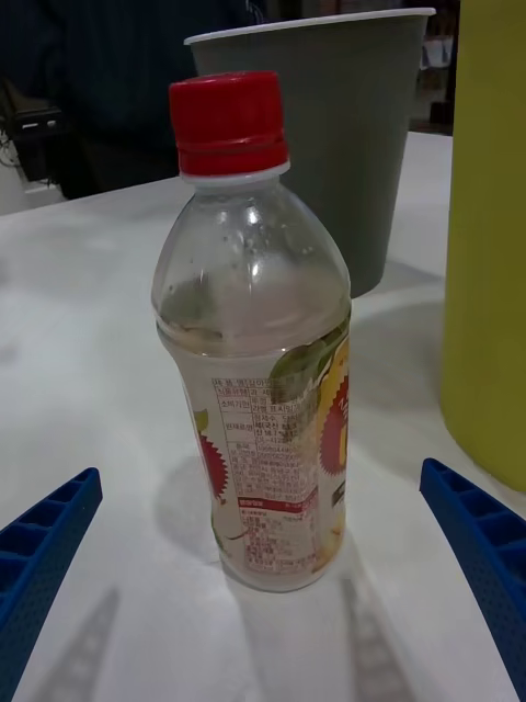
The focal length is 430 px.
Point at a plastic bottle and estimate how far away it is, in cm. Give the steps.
Location: (256, 350)
Endpoints: (168, 350), (349, 313)
Apparent size = √((349 - 168)² + (350 - 313)²) = 185 px
Actual size ≈ 6.0 cm
Depth = focal length · actual size / apparent size = 430 · 6.0 / 185 = 13.9 cm
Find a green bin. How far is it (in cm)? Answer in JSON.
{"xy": [488, 240], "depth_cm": 19.7}
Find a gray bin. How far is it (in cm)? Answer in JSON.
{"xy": [328, 142], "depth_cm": 34.3}
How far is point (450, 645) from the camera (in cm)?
18.4
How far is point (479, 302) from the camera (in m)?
0.22
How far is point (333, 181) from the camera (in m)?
0.36
